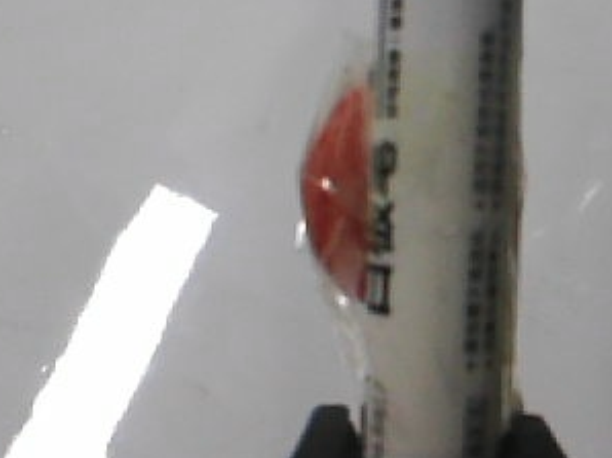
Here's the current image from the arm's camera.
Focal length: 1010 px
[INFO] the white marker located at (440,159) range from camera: 99 mm.
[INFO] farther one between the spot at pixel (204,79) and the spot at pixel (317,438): The spot at pixel (204,79).
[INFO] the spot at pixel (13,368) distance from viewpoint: 277 mm.
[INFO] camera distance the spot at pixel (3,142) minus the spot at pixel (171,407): 54 mm.
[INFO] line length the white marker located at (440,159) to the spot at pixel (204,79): 234 mm.
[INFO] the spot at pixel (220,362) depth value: 271 mm.
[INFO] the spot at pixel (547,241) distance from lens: 281 mm.
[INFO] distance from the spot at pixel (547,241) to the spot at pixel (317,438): 188 mm.
